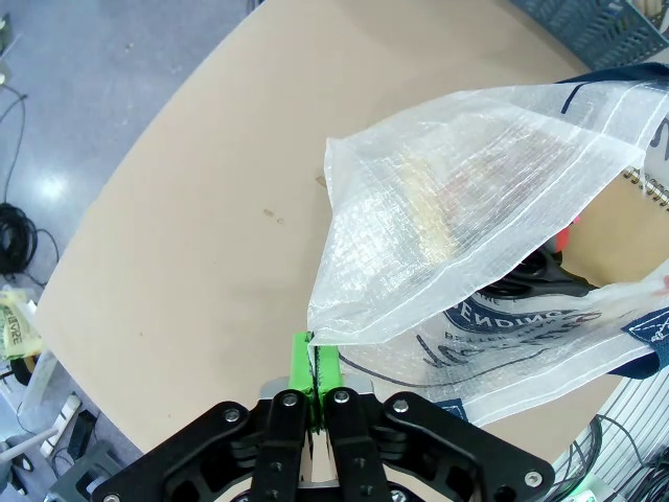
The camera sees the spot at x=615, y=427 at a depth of 33.9 centimeters.
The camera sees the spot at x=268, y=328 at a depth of 35.7 centimeters.
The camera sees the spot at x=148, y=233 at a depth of 36.3 centimeters.
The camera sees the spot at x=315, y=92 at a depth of 34.9 centimeters.
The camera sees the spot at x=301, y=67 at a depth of 34.9 centimeters.
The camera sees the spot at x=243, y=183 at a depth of 35.6 centimeters.
